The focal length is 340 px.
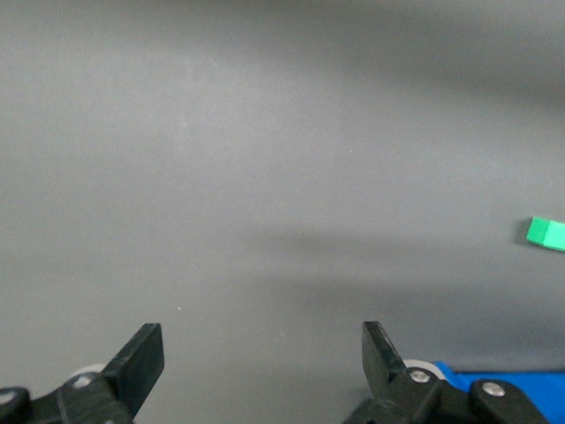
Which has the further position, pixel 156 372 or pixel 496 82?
pixel 496 82

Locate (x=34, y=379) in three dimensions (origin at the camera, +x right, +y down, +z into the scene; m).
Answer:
(-0.377, 0.246, 0.511)

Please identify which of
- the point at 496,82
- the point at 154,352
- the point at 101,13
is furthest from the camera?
the point at 496,82

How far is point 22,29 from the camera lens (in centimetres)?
43.7

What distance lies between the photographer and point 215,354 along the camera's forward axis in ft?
1.705

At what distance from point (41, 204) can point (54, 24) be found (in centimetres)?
23.7

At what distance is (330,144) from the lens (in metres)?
0.480

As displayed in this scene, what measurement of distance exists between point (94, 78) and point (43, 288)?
0.306 meters

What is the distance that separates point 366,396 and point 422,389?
0.513 m

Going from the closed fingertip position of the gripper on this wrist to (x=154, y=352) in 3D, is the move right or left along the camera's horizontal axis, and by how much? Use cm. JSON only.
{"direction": "left", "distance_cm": 4.5}

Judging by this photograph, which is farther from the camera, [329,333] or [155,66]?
[329,333]

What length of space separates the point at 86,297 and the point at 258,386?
291 mm

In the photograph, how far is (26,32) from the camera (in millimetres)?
437

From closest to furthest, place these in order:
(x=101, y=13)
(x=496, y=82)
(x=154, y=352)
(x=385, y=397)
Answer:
(x=385, y=397)
(x=154, y=352)
(x=101, y=13)
(x=496, y=82)

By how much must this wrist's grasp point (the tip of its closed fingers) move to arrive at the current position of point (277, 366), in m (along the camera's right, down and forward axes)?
(-0.001, 0.170, 0.364)

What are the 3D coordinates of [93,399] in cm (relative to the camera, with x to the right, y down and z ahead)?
(-5.4, 5.2, 9.5)

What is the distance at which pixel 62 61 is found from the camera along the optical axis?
44.5 cm

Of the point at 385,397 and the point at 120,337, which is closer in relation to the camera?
the point at 385,397

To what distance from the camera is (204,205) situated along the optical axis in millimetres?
484

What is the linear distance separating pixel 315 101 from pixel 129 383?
42.3 centimetres

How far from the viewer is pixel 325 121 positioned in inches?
18.70

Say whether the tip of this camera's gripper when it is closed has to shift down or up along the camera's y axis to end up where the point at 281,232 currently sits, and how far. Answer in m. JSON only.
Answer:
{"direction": "up", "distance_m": 0.038}

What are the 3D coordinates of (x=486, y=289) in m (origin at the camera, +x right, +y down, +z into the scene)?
(0.313, 0.114, 0.527)

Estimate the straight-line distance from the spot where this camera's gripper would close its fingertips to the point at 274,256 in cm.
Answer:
33.7

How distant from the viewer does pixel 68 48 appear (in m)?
0.443

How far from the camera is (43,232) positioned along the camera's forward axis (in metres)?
0.478

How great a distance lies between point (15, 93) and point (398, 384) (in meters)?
0.563
